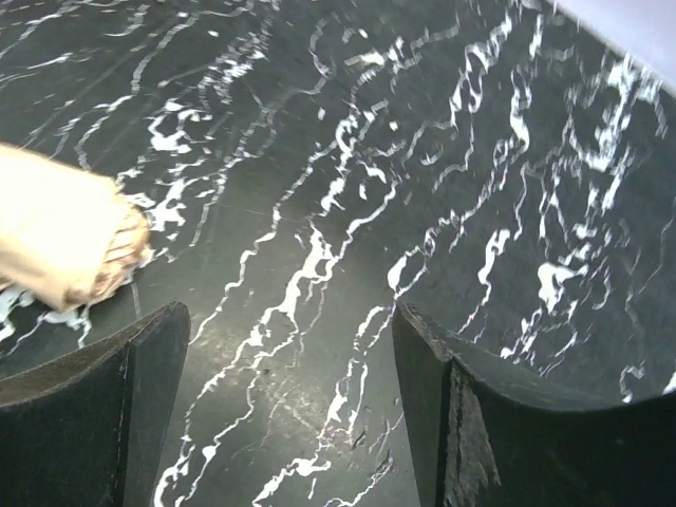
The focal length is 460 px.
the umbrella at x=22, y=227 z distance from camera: 206 mm
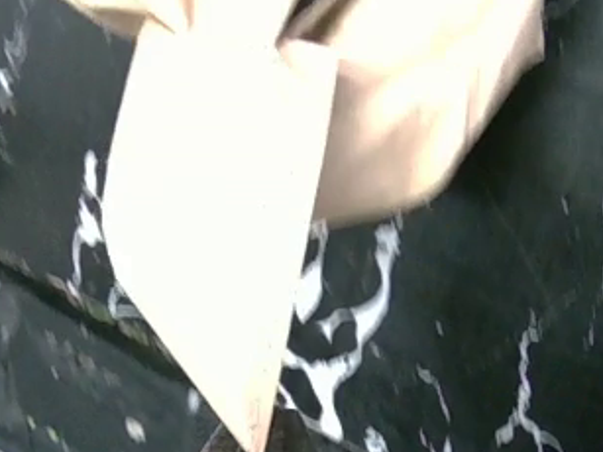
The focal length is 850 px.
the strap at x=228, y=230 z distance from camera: 129 mm
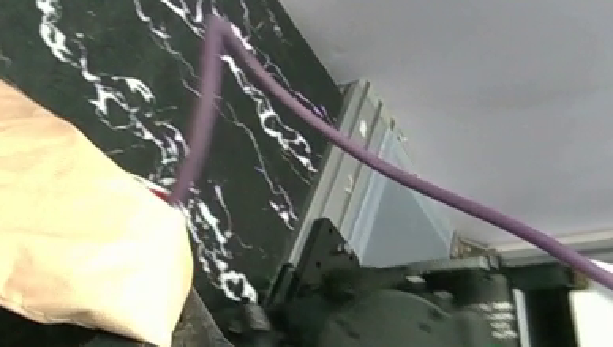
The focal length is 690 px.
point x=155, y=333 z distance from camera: 98 mm
